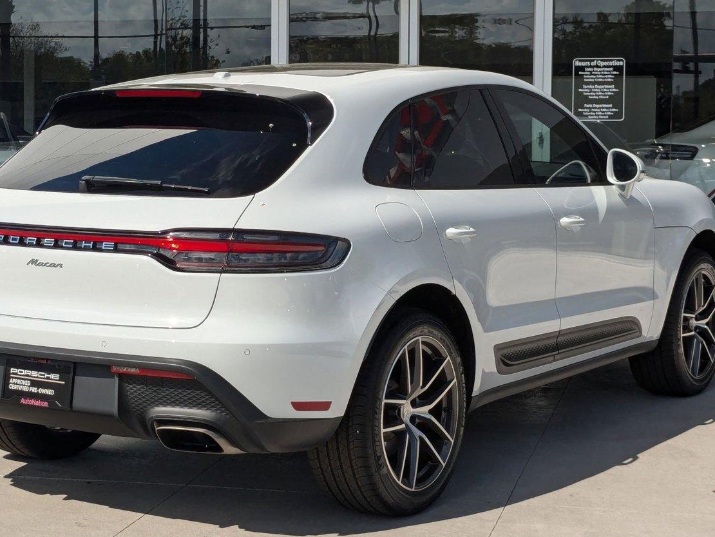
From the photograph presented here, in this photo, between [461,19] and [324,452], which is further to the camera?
[461,19]

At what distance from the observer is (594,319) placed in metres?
5.70

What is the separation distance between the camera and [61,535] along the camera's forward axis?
441cm

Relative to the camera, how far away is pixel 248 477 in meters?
5.17

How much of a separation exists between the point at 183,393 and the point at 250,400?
23 centimetres

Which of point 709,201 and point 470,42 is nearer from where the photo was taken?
point 709,201

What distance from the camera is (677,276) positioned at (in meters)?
6.51

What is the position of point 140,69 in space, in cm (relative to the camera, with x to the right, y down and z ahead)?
(-189, -173, 1028)

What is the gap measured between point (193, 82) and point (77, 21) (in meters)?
6.14

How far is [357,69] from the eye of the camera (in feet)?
16.9

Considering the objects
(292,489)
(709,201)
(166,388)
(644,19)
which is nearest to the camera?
(166,388)

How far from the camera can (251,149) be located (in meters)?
4.24

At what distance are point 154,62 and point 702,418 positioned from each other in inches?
233

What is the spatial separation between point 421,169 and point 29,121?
6.57m

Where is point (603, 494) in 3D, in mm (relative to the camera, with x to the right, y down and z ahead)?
(1018, 932, 4980)

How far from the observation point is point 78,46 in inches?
408

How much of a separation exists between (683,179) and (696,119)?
19.2 inches

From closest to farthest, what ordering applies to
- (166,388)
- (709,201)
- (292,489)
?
(166,388) < (292,489) < (709,201)

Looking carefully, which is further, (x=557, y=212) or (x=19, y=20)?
(x=19, y=20)

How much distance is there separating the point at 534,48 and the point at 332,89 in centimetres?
549

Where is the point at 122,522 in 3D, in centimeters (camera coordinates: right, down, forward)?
(-90, 97, 457)

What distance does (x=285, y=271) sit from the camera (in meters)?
4.00

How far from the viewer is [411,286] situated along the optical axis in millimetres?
4393
